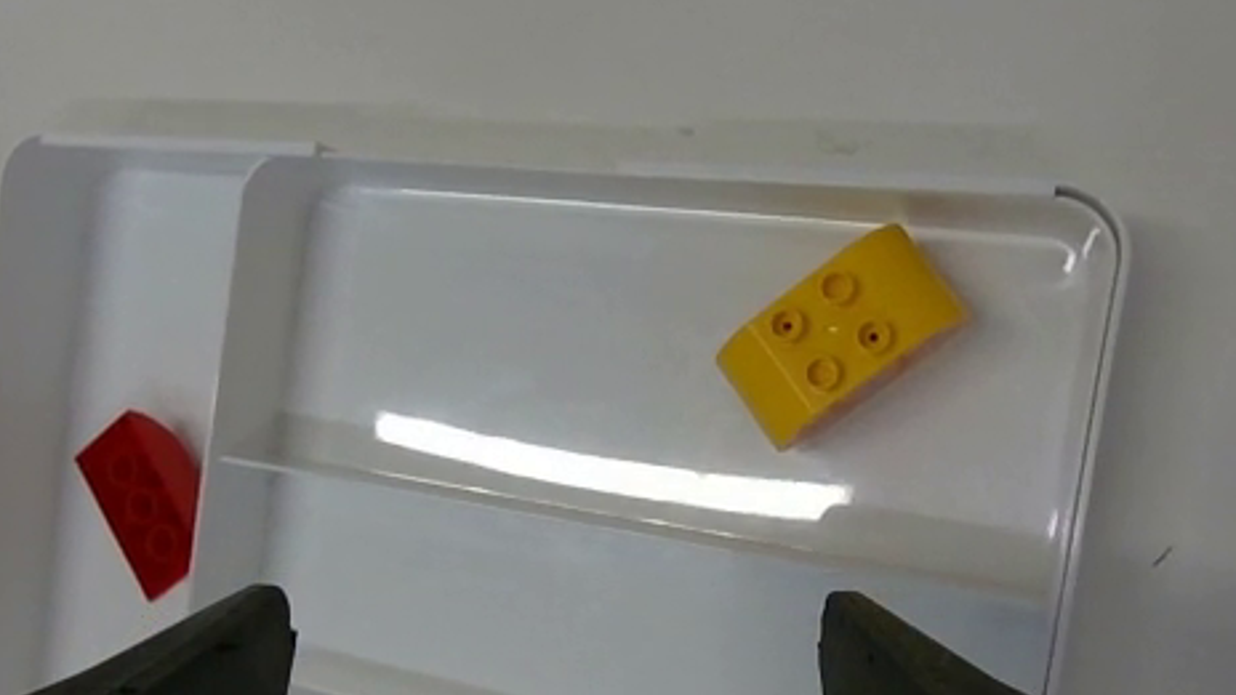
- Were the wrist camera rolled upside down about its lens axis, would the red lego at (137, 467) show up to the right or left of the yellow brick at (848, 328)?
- Right
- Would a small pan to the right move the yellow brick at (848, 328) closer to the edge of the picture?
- No
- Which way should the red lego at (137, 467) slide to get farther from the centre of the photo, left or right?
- Left
